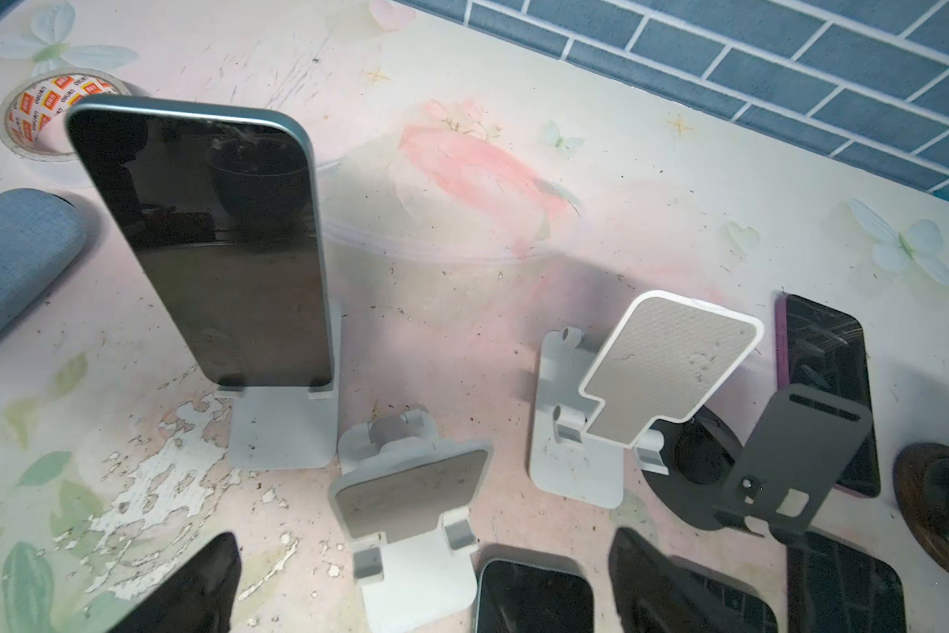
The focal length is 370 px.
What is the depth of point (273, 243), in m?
0.146
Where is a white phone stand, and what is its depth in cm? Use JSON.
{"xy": [676, 346], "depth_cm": 18.9}
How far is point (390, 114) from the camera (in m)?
0.365
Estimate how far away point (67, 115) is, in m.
0.108
